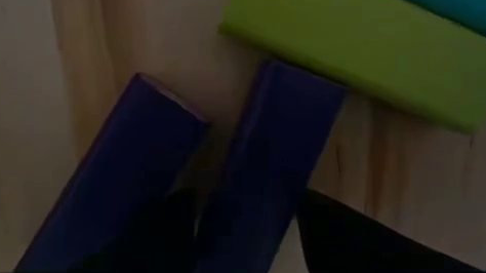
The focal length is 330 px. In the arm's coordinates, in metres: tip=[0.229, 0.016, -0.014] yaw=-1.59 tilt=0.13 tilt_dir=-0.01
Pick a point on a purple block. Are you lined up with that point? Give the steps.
Purple block: at (269, 183)
Spot straight below the gripper: (247, 202)
Error right in the image ≈ 0.004 m
Error up in the image ≈ 0.013 m
Image right, in the arm's axes = (cos(yaw), sin(yaw)) = (cos(-1.59), sin(-1.59)) = (-0.019, -1.000)
Image up, in the arm's axes = (-sin(yaw), cos(yaw)) = (1.000, -0.019)
Move = error right * image right + error up * image up = 0.004 * (-0.019, -1.000) + 0.013 * (1.000, -0.019) = (0.013, -0.004) m
Target = tip + move = (0.229, 0.016) + (0.013, -0.004) = (0.242, 0.012) m
Length of the move = sqrt(0.013^2 + (-0.004)^2) = 0.014 m
Lined up (within 0.02 m)? 0.014 < 0.02, so yes
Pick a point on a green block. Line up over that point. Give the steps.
Green block: at (369, 44)
Spot straight below the gripper: (247, 202)
Error right in the image ≈ 0.026 m
Error up in the image ≈ 0.048 m
Image right, in the arm's axes = (cos(yaw), sin(yaw)) = (cos(-1.59), sin(-1.59)) = (-0.019, -1.000)
Image up, in the arm's axes = (-sin(yaw), cos(yaw)) = (1.000, -0.019)
Move = error right * image right + error up * image up = 0.026 * (-0.019, -1.000) + 0.048 * (1.000, -0.019) = (0.048, -0.027) m
Target = tip + move = (0.229, 0.016) + (0.048, -0.027) = (0.277, -0.011) m
Length of the move = sqrt(0.048^2 + (-0.027)^2) = 0.055 m
Lined up before moving (within 0.02 m)? 0.055 >= 0.02, so no
